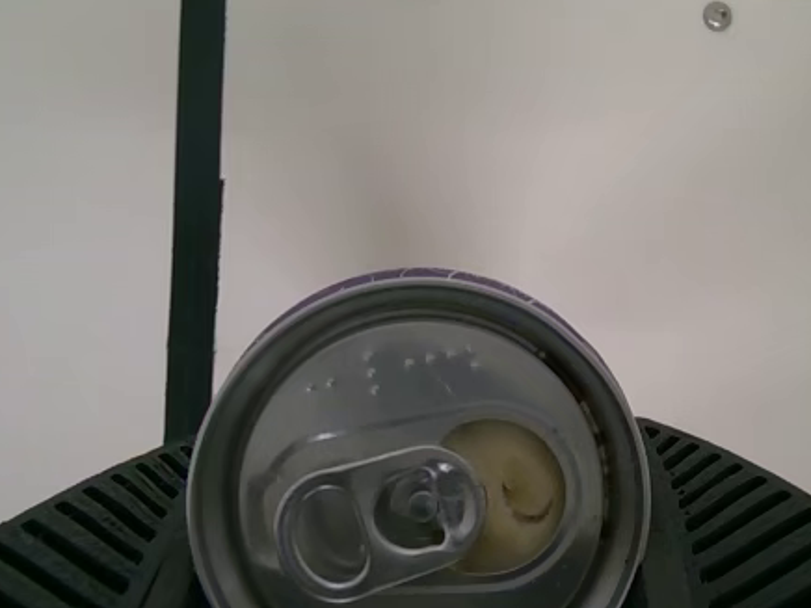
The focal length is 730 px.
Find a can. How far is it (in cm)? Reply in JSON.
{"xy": [413, 367], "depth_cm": 8.9}
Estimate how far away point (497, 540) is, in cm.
8.8
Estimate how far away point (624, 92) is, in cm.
33.1
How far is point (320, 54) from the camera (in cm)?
31.1
